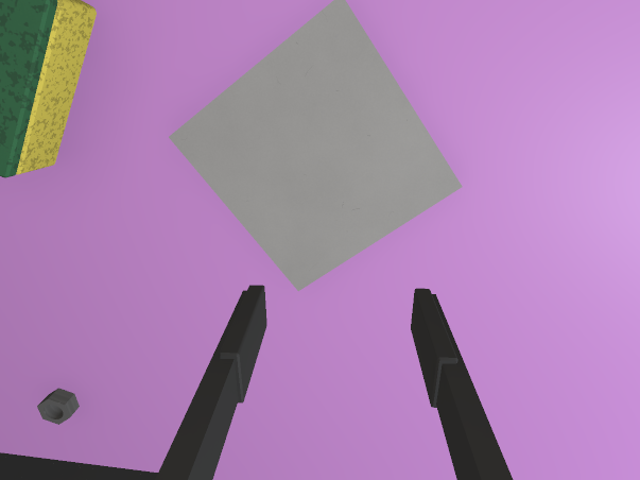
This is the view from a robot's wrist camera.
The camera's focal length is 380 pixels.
Q1. Vertical misalignment, gripper frame, to the nut near (55, 411): how much and which way? Measure in centimeters. No need to be exact. Use a full sentence.
A1. The up/down move of the end effector in its own frame that lines it up with the nut near (55, 411) is 14cm down.

Q2. Determine the vertical component, in the gripper camera image, of the tile near (317, 149)'s offset from the gripper's pointing line. Measure in centimeters. No need to be exact. Use a full sentence.
A2. From the hand camera's perspective, the tile near (317, 149) is offset from the gripper centerline by 4cm up.

Q3. How far sideways, vertically and forward or back is the spot at pixel (621, 64) from the tool tip? Measure in centimeters. No need to be exact. Use a full sentence.
A3. Relative to the gripper's fingertips, the spot at pixel (621, 64) is positioned 13cm to the right, 8cm up and 9cm forward.

Q4. How far forward of the tool tip is the nut near (55, 411), along the tool axis? Measure in centimeters. No need to be exact. Use a full sentence.
A4. The nut near (55, 411) lies ahead of the gripper tips, along the gripper axis, by 8cm.

Q5. does the gripper need to shift left to line up with the nut near (55, 411)
Write 1 for yes and 0 for no.
A5. 1

Q6. Tell me the up/down offset of the spot at pixel (55, 18) relative to the end effector's line of sight in the wrist image. Measure in centimeters. No need to be exact. Use a full sentence.
A6. Viewed through the wrist-mounted camera, the spot at pixel (55, 18) is displaced vertically from the gripper's boresight by 10cm up.

Q7. Relative to my fingertips, how far to the side is the spot at pixel (55, 18)? Measure in centimeters. No need to be exact. Use a full sentence.
A7. Centering the tool tip on the spot at pixel (55, 18) calls for a sideways translation of 12cm to the left.

